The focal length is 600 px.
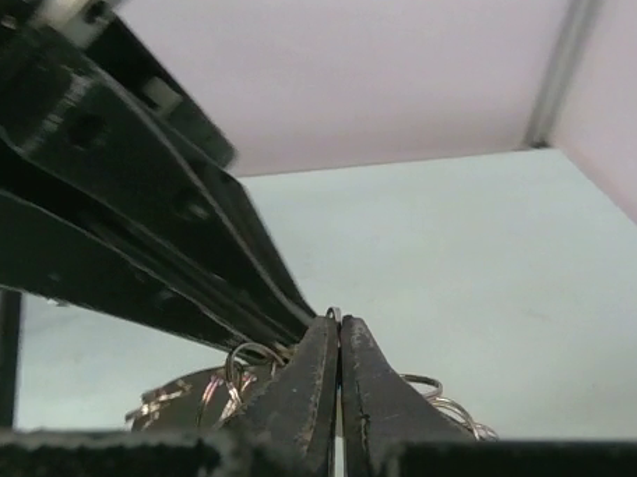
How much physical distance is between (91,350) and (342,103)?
45.7 cm

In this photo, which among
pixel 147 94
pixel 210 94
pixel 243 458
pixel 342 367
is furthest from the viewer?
pixel 210 94

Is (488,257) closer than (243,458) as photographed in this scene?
No

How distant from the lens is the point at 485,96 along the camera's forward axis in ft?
2.833

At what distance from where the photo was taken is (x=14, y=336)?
0.541 m

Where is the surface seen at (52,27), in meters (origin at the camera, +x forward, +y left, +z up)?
(0.122, 0.053, 0.042)

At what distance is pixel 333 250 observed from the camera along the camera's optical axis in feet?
2.164

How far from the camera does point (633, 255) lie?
0.694 m

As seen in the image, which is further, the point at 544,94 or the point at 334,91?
the point at 544,94

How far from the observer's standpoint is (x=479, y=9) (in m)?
0.771

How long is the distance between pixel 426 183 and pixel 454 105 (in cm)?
15.7

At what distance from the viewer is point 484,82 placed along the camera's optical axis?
84.8cm

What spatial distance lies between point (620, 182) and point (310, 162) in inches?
16.46

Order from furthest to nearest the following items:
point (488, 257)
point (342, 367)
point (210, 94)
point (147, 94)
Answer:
point (210, 94), point (488, 257), point (147, 94), point (342, 367)

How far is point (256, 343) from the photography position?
16.7cm

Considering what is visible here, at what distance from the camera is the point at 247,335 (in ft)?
0.545

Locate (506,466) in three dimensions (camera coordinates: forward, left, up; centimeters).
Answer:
(3.2, -1.0, -1.3)

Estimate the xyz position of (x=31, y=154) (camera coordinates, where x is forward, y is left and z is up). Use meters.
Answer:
(0.118, 0.055, 0.016)

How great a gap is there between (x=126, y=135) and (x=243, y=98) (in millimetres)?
656

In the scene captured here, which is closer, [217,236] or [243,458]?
[243,458]

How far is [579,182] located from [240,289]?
29.56 inches

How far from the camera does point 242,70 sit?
742mm

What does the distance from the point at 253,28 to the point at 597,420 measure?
1.818 ft
